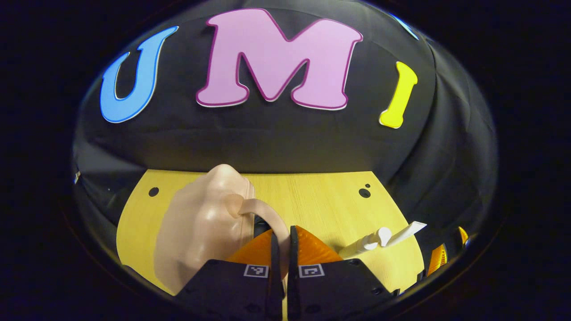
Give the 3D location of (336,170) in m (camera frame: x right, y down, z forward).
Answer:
(0.208, 0.034, 0.604)

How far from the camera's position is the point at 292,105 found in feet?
1.064

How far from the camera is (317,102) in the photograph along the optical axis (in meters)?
0.327

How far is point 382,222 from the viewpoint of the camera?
426mm

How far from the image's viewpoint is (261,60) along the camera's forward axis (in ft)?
0.718

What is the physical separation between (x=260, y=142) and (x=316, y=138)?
168 millimetres

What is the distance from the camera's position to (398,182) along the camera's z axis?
683mm

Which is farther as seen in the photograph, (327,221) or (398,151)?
(398,151)

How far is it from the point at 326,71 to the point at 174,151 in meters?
0.517

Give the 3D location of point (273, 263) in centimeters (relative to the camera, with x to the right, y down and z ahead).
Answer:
(-0.9, 6.8, 6.7)

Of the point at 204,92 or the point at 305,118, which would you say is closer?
the point at 204,92

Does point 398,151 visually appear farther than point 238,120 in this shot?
Yes

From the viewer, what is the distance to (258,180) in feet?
1.797

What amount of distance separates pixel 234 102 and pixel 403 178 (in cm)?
91.2

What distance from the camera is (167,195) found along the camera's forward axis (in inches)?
16.07

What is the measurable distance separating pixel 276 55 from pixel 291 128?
0.733 ft

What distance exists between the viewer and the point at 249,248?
0.282 feet
